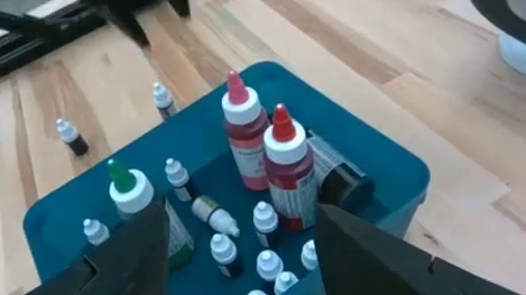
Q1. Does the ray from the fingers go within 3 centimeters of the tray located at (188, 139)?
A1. No.

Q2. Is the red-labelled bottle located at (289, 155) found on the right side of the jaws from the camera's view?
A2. Yes.

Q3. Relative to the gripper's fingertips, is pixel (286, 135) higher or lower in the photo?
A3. Higher.

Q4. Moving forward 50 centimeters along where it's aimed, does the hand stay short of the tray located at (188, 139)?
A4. No.

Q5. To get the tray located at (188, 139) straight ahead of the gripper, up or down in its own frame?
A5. Down.

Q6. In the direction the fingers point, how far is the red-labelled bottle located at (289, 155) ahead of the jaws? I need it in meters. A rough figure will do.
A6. 0.16 meters.

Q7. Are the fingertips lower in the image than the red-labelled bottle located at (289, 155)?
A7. Yes.

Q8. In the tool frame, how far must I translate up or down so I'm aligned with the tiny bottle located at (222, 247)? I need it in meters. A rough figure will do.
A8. Down 0.12 meters.

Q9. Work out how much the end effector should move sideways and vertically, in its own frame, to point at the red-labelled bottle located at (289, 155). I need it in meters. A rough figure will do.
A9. Right 0.04 meters, then down 0.04 meters.

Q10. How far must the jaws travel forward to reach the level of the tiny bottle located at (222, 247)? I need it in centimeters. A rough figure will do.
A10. 16 centimeters.

